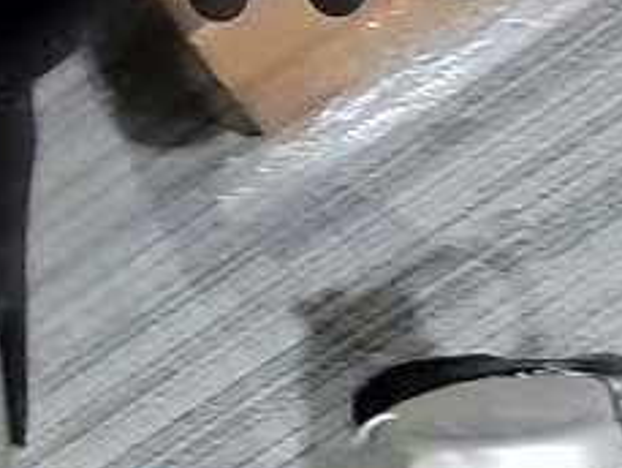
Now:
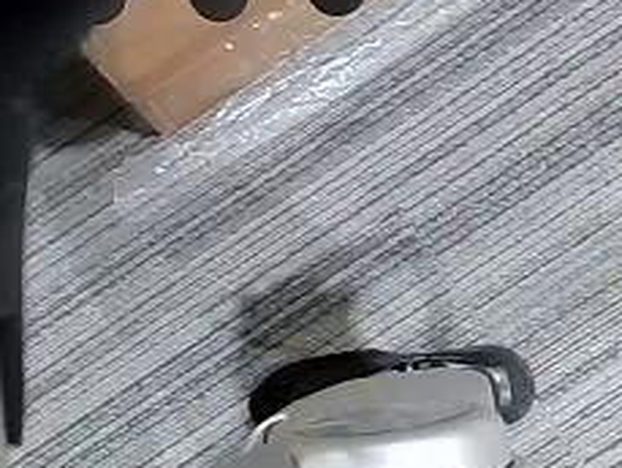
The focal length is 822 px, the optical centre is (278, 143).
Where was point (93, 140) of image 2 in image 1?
[199, 140]
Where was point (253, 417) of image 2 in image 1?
[358, 418]
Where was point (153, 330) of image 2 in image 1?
[257, 329]
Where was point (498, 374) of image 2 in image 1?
[617, 382]
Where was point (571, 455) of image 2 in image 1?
out of view
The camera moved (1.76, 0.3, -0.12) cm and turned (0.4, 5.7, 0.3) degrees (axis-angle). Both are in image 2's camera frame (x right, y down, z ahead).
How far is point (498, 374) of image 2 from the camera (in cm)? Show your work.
In image 1: (617, 382)
Lens distortion: small
Corrected for the turn = (617, 382) rotated by (-0.4, -5.7, -0.3) degrees = (527, 378)
Disparity in x = 527 − 498 = 29 px
Pixels from centre = 527 − 278 = 249 px
Depth = (focal length × move right − pixels from centre × move ahead) ÷ disparity = (822 × 1.76 − 249 × (-0.12)) ÷ 29 = (1446.72 − (-29.88)) ÷ 29 = 1476.6 ÷ 29 = 50.9 cm
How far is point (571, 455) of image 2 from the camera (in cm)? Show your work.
In image 1: out of view, so can't triangulate
Depth ≈ 53.1 cm
